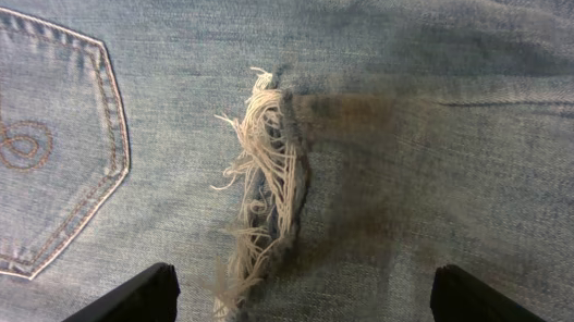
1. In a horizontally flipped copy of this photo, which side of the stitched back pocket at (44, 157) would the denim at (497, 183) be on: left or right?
left
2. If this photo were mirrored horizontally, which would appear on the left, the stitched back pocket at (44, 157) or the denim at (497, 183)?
the denim
